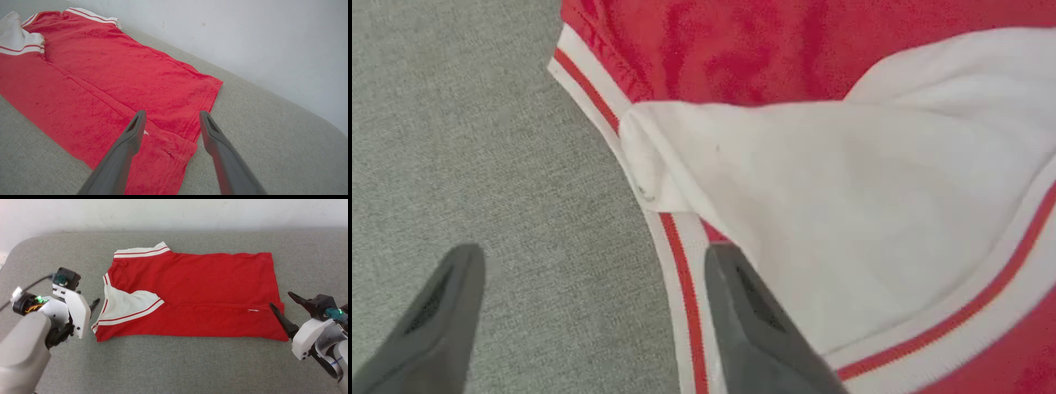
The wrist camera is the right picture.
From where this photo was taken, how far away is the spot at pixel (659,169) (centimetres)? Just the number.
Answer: 17.0
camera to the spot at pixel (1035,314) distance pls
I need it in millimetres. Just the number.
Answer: 163
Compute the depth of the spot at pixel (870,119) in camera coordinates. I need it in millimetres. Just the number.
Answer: 169
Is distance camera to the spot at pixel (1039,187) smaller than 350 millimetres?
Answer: yes
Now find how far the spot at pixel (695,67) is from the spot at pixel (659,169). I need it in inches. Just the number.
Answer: 1.8
